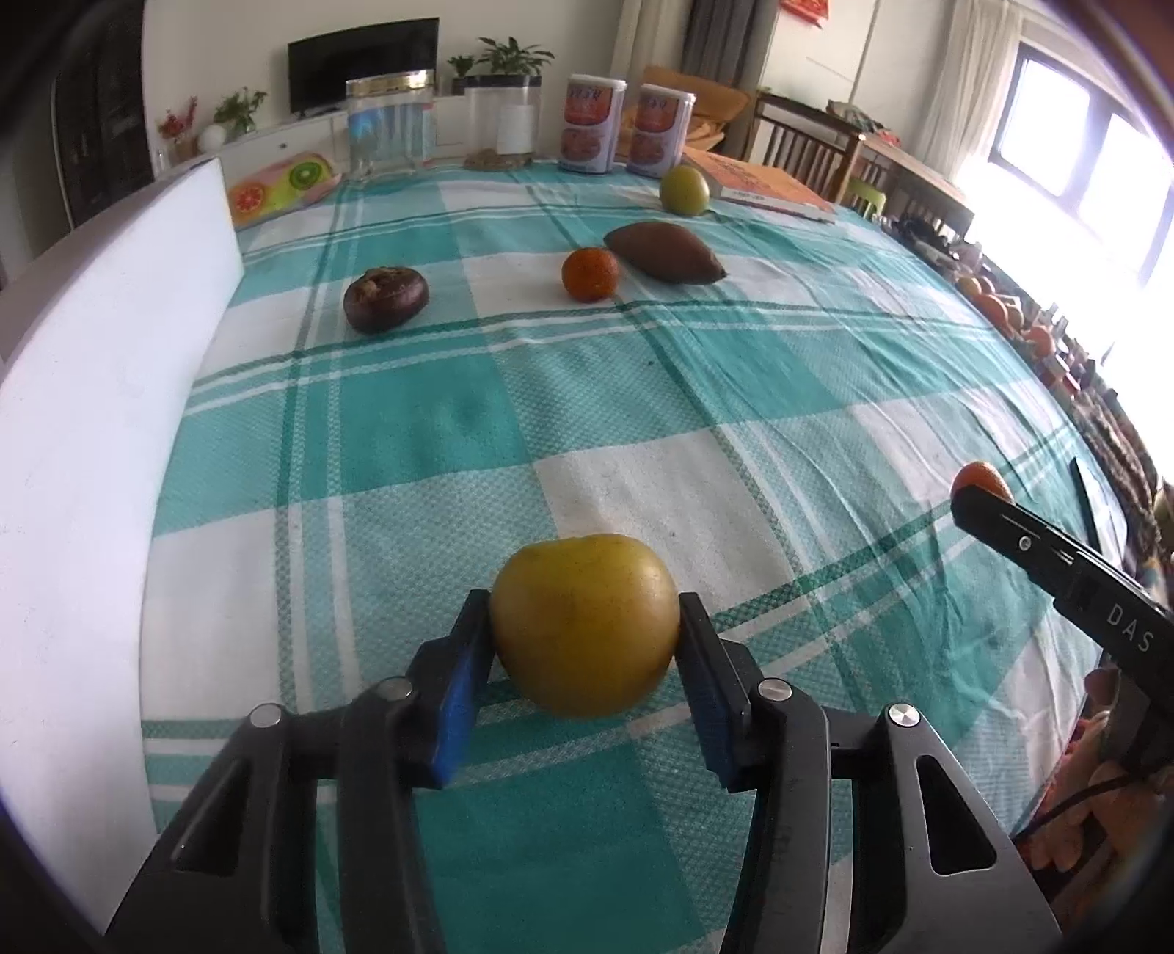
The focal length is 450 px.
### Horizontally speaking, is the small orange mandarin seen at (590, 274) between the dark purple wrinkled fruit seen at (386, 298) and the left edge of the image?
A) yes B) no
B) no

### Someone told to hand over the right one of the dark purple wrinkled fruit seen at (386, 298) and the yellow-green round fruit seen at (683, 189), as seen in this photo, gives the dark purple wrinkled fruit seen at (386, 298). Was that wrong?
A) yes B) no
A) yes

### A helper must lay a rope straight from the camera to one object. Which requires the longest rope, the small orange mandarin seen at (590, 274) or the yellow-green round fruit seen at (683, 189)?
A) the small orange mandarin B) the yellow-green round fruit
B) the yellow-green round fruit

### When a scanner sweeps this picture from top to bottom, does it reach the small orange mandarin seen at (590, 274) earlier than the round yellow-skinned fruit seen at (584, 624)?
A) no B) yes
B) yes

